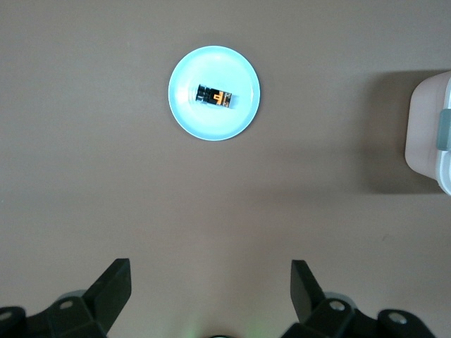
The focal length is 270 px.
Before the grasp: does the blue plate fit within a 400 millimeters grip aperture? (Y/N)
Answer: Y.
